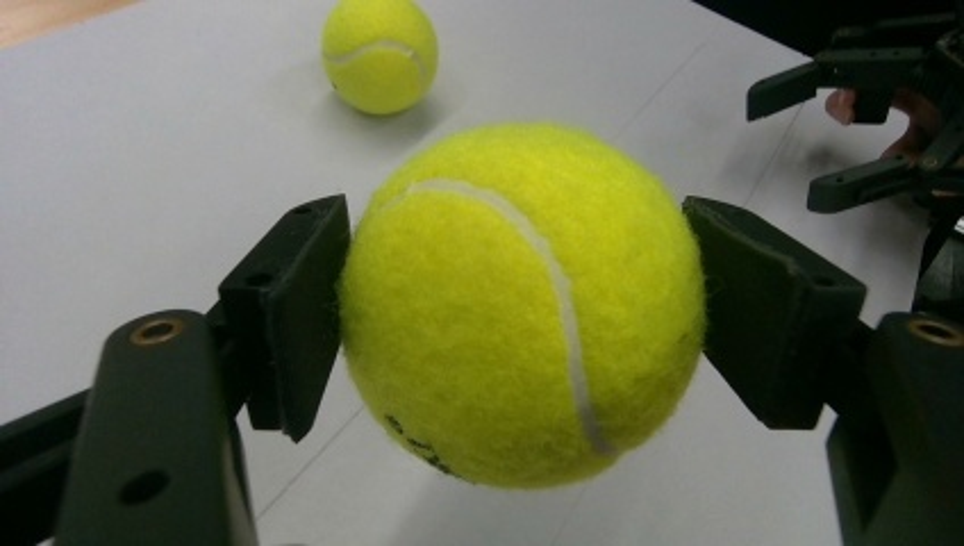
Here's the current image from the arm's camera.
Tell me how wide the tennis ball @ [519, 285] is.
~6.7 cm
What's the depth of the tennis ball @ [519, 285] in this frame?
~7.6 cm
